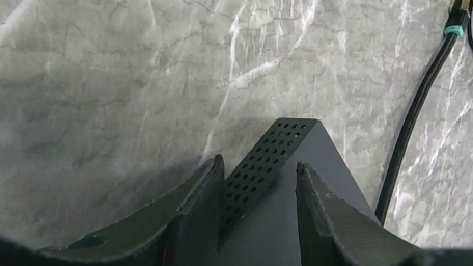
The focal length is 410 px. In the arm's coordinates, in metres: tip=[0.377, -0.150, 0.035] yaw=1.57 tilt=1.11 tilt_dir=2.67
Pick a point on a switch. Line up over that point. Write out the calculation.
Switch: pixel (282, 170)
Going straight down, the gripper lands at: (222, 165)
Error right in the picture ≈ 0.015 m
Error up in the picture ≈ -0.001 m
Picture right, in the arm's axes = (cos(yaw), sin(yaw)) = (cos(1.57), sin(1.57)) = (0.001, 1.000)
Picture up, in the arm's axes = (-sin(yaw), cos(yaw)) = (-1.000, 0.001)
Move = error right · picture right + error up · picture up = 0.015 · (0.001, 1.000) + (-0.001) · (-1.000, 0.001) = (0.001, 0.015) m
Target = tip + move = (0.377, -0.150) + (0.001, 0.015) = (0.378, -0.135) m
Distance to move = √(0.001² + 0.015²) = 0.015 m
Already lined up (within 0.02 m)? 0.015 < 0.02, so yes
